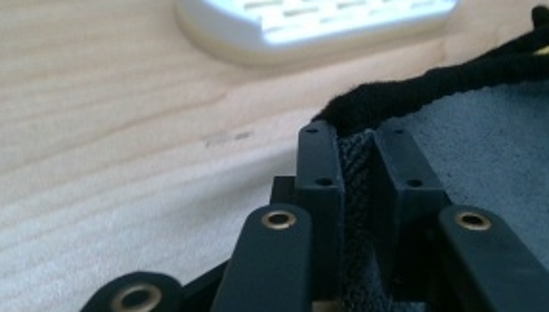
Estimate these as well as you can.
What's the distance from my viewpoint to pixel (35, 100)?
Depth: 15.0 centimeters.
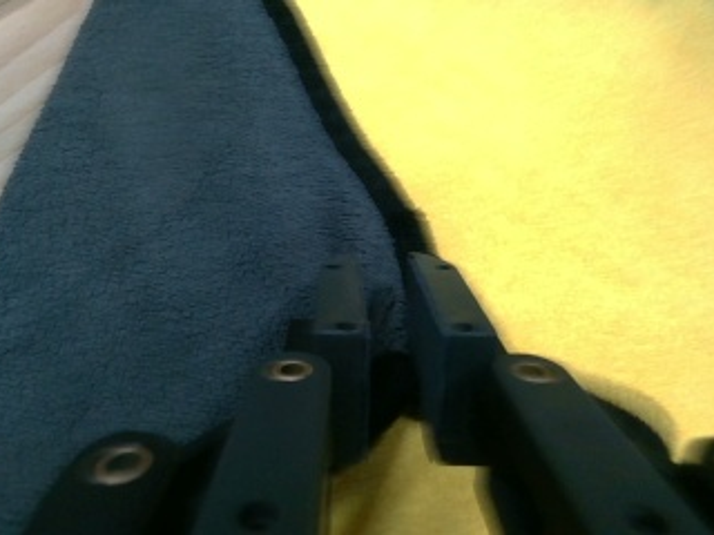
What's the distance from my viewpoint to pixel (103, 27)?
Depth: 14.1 centimeters.
